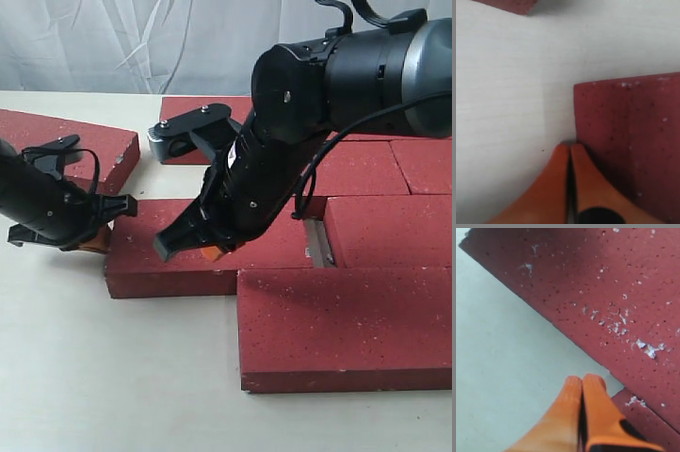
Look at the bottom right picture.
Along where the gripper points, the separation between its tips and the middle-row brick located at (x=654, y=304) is five centimetres.
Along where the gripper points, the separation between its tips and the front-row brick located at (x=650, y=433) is three centimetres.
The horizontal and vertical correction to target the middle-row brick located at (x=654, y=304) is four centimetres right and three centimetres up.
